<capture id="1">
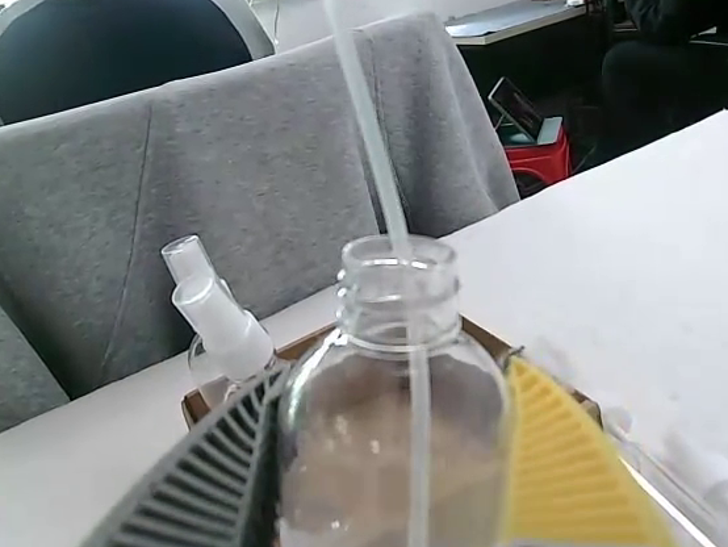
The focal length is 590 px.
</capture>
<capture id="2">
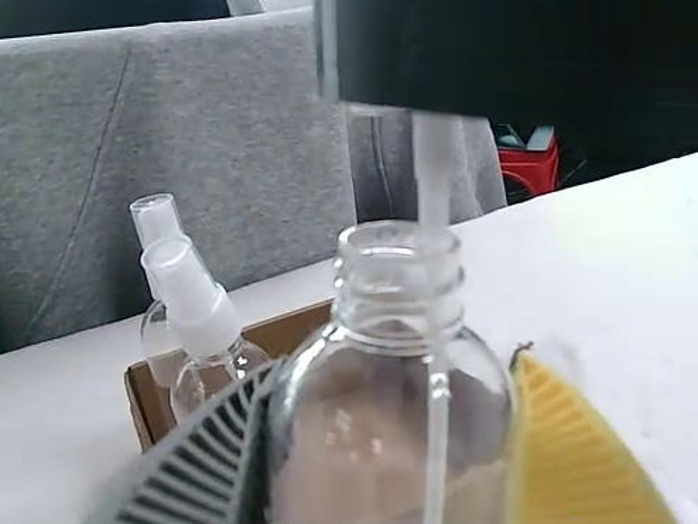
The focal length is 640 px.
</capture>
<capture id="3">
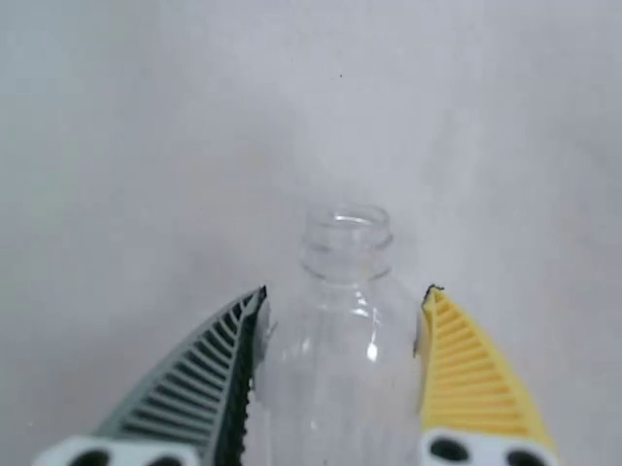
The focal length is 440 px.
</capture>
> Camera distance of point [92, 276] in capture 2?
0.49 m
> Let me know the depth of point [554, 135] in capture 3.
0.15 m
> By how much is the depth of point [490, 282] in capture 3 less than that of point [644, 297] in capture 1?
0.23 m
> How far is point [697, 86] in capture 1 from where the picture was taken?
1.50 m
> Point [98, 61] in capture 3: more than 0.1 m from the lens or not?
Yes
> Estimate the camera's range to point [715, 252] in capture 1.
0.41 m
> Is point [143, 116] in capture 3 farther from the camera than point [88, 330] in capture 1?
No
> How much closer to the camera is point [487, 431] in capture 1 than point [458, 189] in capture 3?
0.06 m
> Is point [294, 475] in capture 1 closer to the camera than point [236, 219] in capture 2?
Yes
